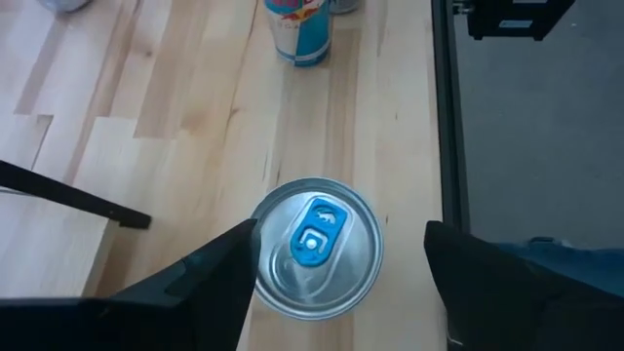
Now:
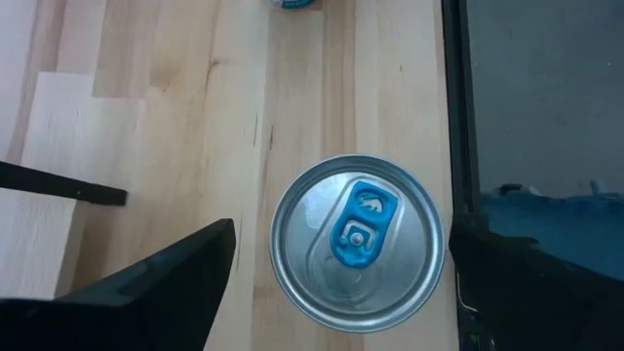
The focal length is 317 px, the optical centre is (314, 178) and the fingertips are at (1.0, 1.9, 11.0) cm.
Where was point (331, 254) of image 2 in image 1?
[290, 255]
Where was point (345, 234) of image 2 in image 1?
[302, 239]
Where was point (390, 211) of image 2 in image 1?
[340, 222]
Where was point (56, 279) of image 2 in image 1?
[82, 288]
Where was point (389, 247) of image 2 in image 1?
[338, 251]
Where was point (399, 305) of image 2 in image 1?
[345, 300]
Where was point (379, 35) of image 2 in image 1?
[378, 88]
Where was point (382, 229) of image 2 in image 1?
[333, 237]
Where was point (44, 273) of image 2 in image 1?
[74, 283]
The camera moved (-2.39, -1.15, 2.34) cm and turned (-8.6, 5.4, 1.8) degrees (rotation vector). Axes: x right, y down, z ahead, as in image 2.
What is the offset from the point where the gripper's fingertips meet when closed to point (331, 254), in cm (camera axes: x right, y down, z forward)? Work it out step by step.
Same point in image 1: (290, 255)
Lens distortion: small
Corrected for the turn = (290, 255) rotated by (8.6, -5.4, -1.8) degrees = (262, 208)
Shift in x = 262 - 331 = -69 px
Pixels from centre = 262 - 314 = -52 px
Depth = (focal length × move right - pixels from centre × move ahead) / shift = (317 × (-2.39) - (-52) × 2.34) / (-69) = (-757.63 - (-121.68)) / (-69) = -635.95 / (-69) = 9.2 cm
Right of the camera = (x - centre x) × depth / focal length = (331 - 314) × 9.2 / 317 = 0.5 cm
Down from the camera = (y - centre y) × depth / focal length = (254 - 178) × 9.2 / 317 = 2.2 cm
Offset = (right, down, depth) - fingertips = (0.5, 2.2, 9.2) - (1.0, 1.9, 11.0) = (-0.5, 0.3, -1.8) cm
Between the fingers? yes
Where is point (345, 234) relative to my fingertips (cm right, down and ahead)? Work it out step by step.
Same point in image 1: (302, 239)
Lens distortion: small
Corrected for the turn = (302, 239) rotated by (8.6, -5.4, -1.8) degrees = (273, 192)
Shift in x = 273 - 345 = -72 px
Pixels from centre = 273 - 314 = -41 px
Depth = (focal length × move right - pixels from centre × move ahead) / shift = (317 × (-2.39) - (-41) × 2.34) / (-72) = (-757.63 - (-95.94)) / (-72) = -661.69 / (-72) = 9.2 cm
Right of the camera = (x - centre x) × depth / focal length = (345 - 314) × 9.2 / 317 = 0.9 cm
Down from the camera = (y - centre y) × depth / focal length = (234 - 178) × 9.2 / 317 = 1.6 cm
Offset = (right, down, depth) - fingertips = (0.9, 1.6, 9.2) - (1.0, 1.9, 11.0) = (-0.1, -0.3, -1.8) cm
Between the fingers? yes
